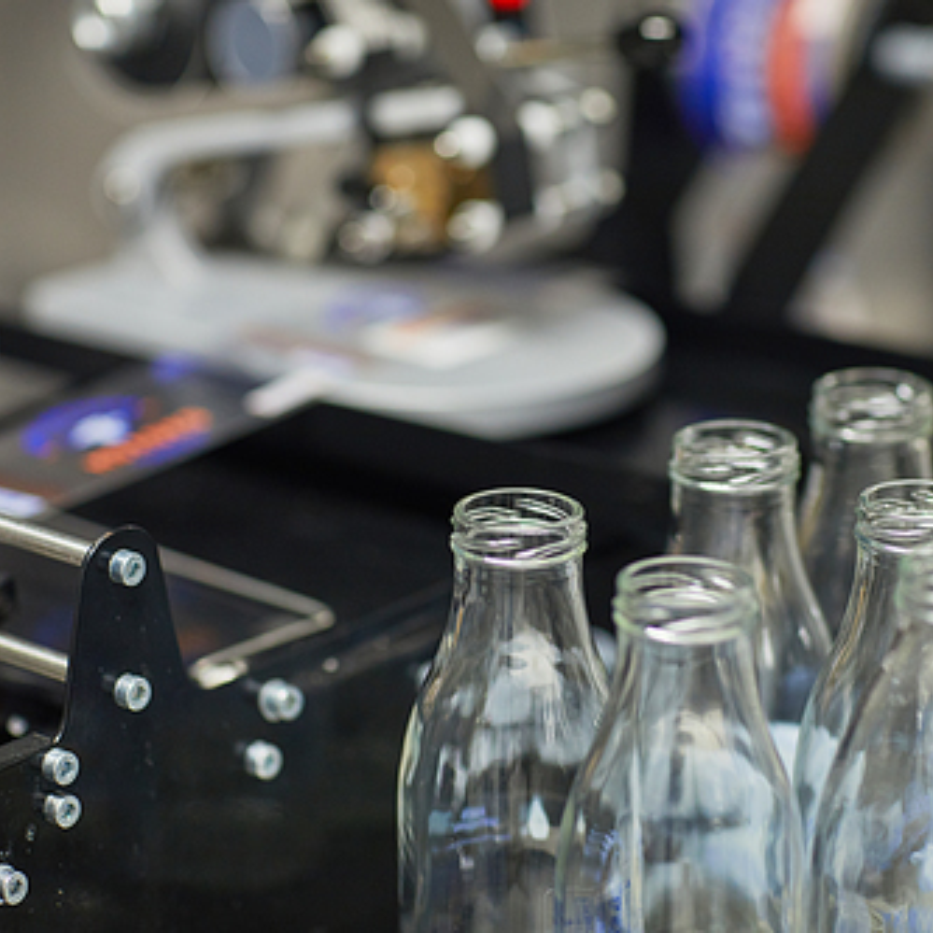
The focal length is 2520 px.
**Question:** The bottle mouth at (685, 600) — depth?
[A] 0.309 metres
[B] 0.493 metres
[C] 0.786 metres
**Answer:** [C]

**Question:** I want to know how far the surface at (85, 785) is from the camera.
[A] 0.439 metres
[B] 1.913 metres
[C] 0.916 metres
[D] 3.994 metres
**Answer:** [C]

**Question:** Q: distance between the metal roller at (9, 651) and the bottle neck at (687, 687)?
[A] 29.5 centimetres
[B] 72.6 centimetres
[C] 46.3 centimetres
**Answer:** [A]

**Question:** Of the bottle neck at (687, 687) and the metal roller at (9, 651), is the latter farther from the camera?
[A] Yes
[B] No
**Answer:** [A]

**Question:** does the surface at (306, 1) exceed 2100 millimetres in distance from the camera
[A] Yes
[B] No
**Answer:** [B]

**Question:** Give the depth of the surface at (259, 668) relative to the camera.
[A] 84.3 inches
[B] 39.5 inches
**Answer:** [B]

